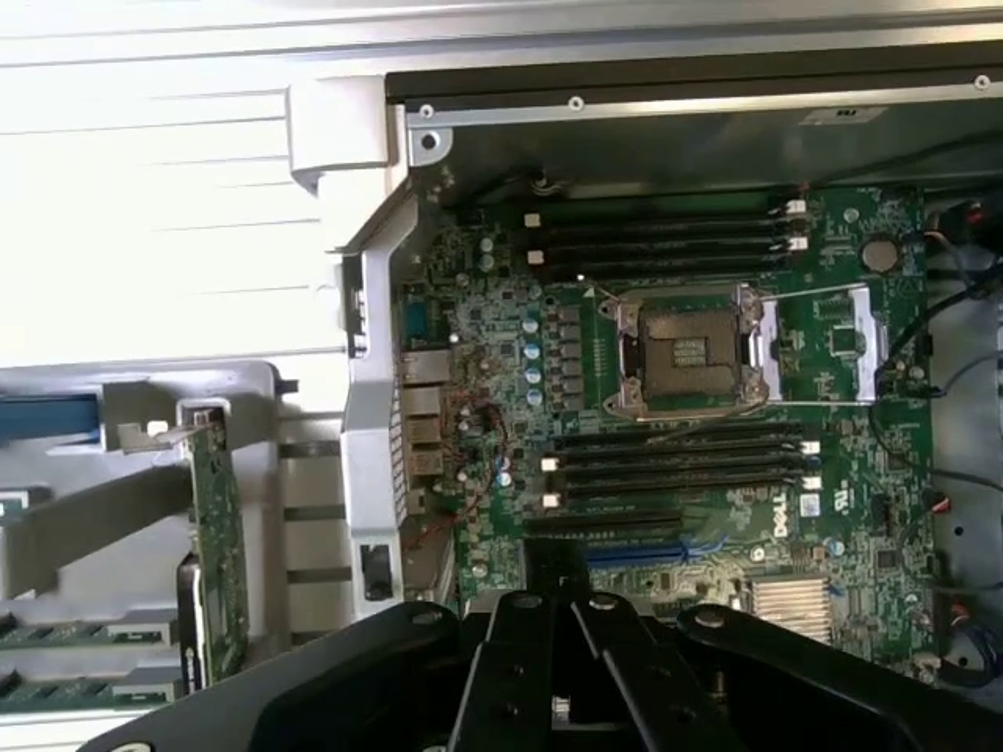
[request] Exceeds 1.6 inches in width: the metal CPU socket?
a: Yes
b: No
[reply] a
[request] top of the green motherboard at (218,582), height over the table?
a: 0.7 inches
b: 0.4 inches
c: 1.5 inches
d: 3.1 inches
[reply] d
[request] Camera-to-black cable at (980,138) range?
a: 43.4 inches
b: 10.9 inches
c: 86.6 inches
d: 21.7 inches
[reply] b
